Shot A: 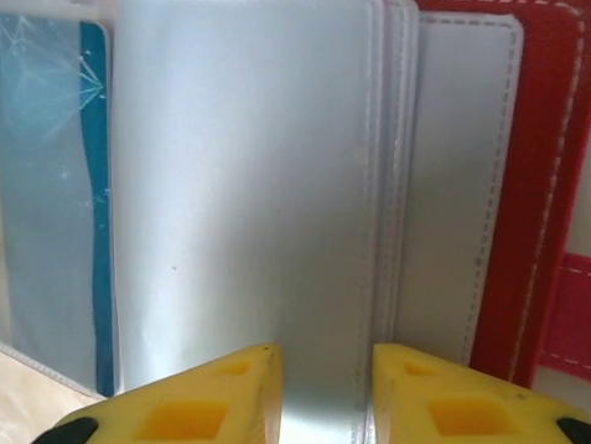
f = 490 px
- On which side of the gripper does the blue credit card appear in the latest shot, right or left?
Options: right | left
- left
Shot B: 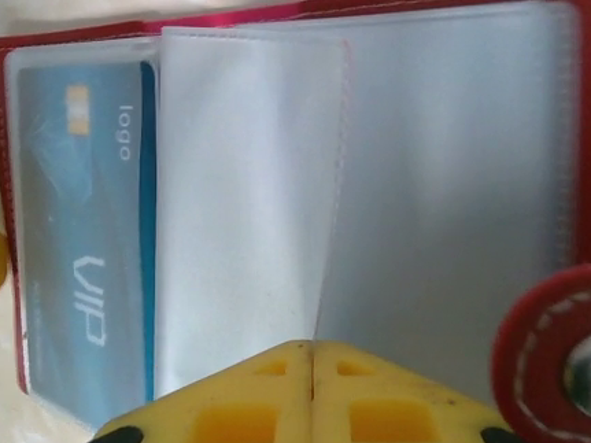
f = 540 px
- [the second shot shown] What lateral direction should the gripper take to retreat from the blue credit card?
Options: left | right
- right
